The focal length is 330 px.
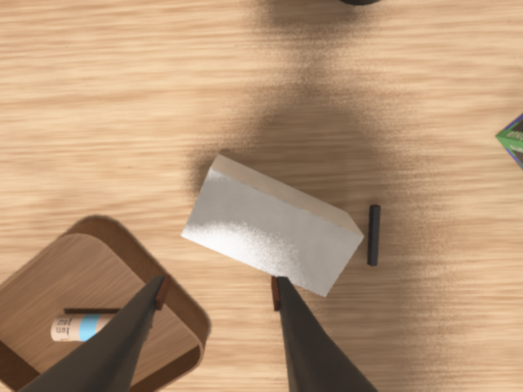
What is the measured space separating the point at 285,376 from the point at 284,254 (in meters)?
0.14

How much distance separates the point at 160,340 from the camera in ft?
0.81

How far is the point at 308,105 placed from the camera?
195 mm

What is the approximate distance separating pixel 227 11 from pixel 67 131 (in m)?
0.12

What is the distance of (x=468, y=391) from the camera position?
26.8 cm

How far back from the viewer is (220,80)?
0.19m

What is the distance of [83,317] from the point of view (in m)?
0.23

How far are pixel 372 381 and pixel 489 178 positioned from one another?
0.18 metres

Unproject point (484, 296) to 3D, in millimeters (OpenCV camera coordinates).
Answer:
(157, 70, 239)

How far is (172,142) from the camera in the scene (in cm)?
20.0

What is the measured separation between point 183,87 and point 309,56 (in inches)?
2.94

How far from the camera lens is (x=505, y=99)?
0.20 m

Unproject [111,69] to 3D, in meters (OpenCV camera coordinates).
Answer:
(-0.089, -0.074, 0.186)

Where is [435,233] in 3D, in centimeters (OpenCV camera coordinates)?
(11.5, 2.5, 22.3)

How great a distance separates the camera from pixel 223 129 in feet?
0.65

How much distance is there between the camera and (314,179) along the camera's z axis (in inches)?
8.24

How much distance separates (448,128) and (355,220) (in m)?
0.08
